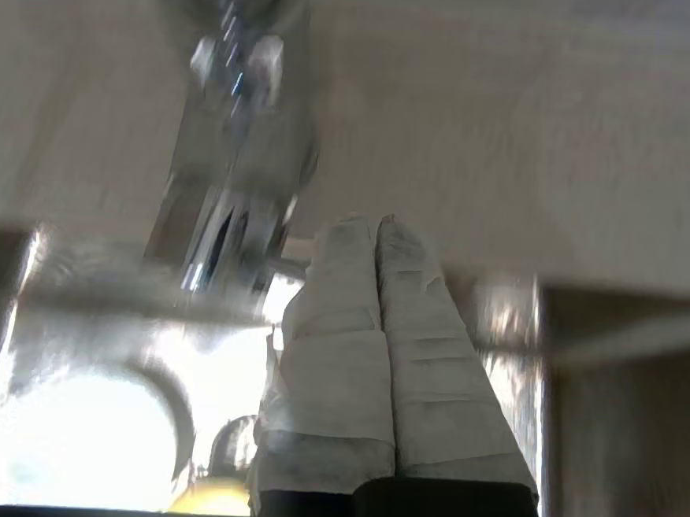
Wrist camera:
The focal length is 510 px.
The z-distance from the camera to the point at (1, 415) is 0.422 m.
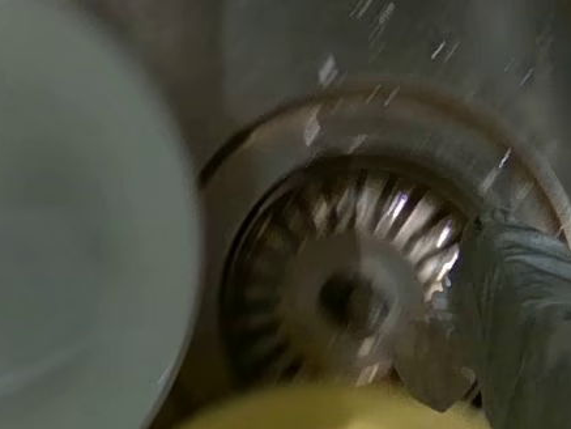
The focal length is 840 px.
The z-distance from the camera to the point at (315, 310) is 0.250 m.
